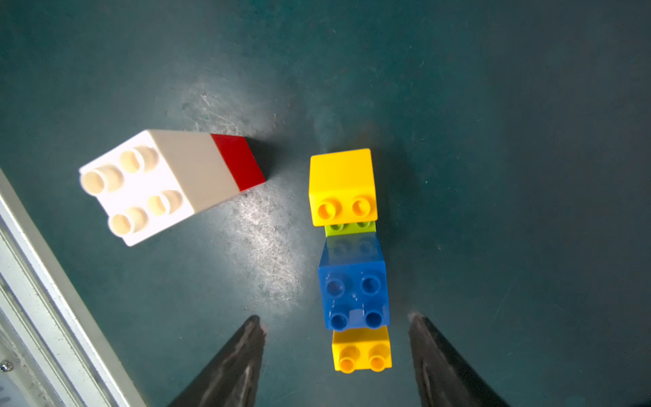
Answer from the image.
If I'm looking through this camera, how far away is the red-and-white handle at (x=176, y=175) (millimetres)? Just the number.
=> 83
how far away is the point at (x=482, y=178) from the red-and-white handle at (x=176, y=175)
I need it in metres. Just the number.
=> 0.176
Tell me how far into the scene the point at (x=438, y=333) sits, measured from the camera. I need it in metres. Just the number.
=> 0.086
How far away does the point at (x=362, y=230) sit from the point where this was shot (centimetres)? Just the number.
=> 13.5
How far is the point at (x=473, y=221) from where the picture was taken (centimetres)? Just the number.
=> 16.0
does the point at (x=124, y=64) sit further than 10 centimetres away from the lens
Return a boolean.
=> True
